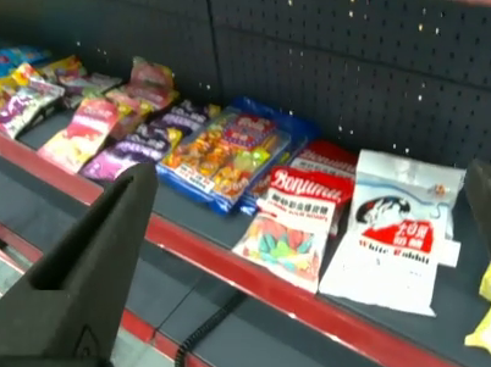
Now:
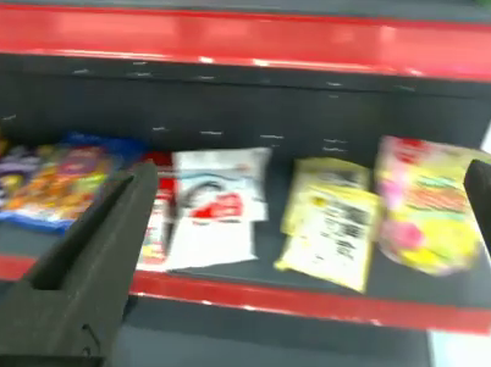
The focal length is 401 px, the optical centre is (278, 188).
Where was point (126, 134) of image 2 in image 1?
[301, 114]
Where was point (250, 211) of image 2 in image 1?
[441, 251]
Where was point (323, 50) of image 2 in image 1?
out of view
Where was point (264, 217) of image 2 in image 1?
[453, 263]
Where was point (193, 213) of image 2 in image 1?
[367, 232]
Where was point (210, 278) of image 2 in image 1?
[370, 322]
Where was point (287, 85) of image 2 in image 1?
out of view
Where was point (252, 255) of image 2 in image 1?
[429, 310]
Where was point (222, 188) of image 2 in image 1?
[411, 210]
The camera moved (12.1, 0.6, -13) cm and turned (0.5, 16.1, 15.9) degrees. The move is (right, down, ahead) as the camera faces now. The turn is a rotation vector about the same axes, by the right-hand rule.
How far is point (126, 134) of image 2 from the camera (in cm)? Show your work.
Same point in image 1: (301, 114)
Lens distortion: small
With the camera's turn undone = (301, 114) rotated by (-0.5, -16.1, -15.9) degrees = (167, 128)
Disparity in x = 167 - 126 = 41 px
Pixels from centre = 167 - 278 = -111 px
Depth = (focal length * move right - pixels from centre * move ahead) / disparity = (401 * 12.1 - (-111) * (-13)) / 41 = (4852.1 - 1443) / 41 = 3409.1 / 41 = 83.1 cm
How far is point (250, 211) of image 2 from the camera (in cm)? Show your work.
Same point in image 1: (441, 251)
Lens distortion: small
With the camera's turn undone = (441, 251) rotated by (-0.5, -16.1, -15.9) degrees = (332, 221)
Disparity in x = 332 - 250 = 82 px
Pixels from centre = 332 - 278 = 54 px
Depth = (focal length * move right - pixels from centre * move ahead) / disparity = (401 * 12.1 - 54 * (-13)) / 82 = (4852.1 - (-702)) / 82 = 5554.1 / 82 = 67.7 cm
